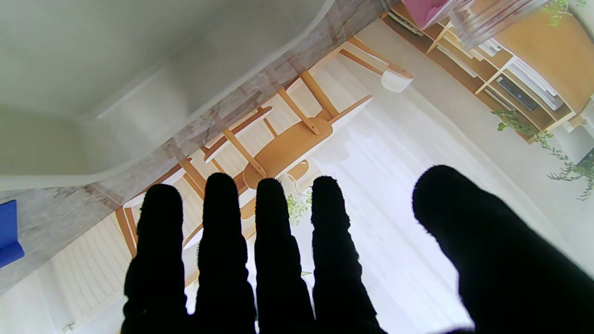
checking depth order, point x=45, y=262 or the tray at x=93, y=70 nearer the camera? tray at x=93, y=70
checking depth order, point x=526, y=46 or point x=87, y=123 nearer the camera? point x=87, y=123
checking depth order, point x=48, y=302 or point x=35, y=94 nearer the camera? point x=35, y=94
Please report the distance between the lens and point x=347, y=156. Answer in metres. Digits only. 0.427
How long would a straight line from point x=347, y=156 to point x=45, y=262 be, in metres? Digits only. 0.539
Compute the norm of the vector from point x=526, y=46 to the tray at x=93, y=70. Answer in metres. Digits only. 0.639
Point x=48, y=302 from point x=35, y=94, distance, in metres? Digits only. 0.439
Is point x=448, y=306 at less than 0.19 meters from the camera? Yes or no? No.
